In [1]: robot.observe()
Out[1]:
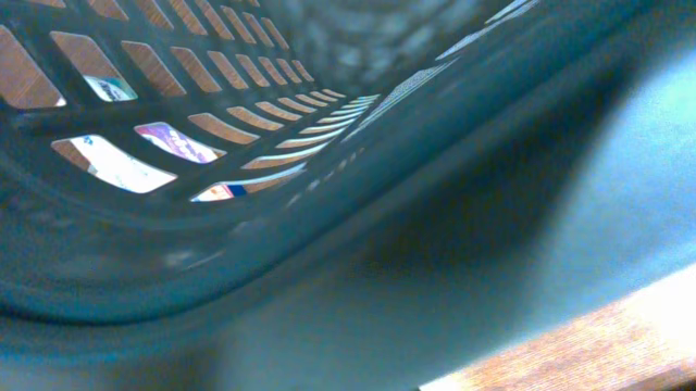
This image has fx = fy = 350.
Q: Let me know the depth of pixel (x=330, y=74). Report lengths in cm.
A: 27.3 cm or so.
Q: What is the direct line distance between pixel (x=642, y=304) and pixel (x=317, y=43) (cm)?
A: Best guess: 33.9 cm.
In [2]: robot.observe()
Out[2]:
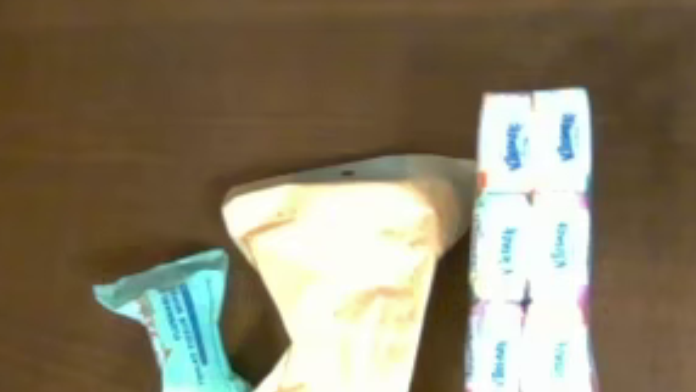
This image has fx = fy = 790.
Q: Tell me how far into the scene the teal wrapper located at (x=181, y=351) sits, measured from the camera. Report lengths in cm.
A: It's roughly 43.9 cm from the lens.
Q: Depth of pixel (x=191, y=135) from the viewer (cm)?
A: Roughly 52.9 cm from the viewpoint.
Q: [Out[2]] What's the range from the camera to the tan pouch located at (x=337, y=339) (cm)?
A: Estimated at 44.4 cm.
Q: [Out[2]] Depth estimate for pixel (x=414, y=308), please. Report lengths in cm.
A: Somewhere near 43.1 cm.
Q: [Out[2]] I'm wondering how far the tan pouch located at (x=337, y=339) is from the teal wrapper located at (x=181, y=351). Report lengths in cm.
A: About 8.8 cm, straight-line.
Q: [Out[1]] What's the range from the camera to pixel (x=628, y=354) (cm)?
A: Approximately 30.3 cm.
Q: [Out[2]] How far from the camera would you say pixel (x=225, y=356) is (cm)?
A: Roughly 48.1 cm from the viewpoint.
